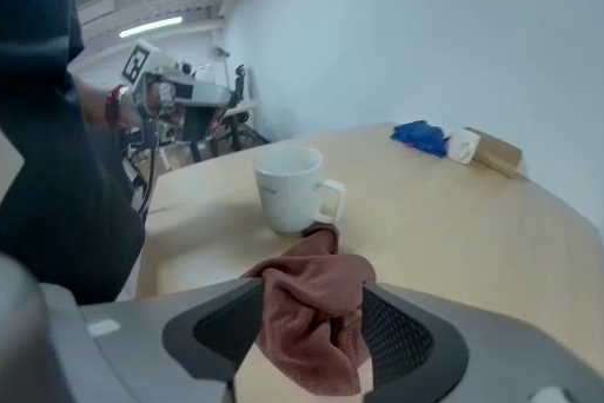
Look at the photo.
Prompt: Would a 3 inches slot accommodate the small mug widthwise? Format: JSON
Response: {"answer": false}

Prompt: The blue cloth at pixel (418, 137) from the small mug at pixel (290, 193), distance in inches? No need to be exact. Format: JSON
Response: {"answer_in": 21}

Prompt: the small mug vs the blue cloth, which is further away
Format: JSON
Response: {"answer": "blue cloth"}

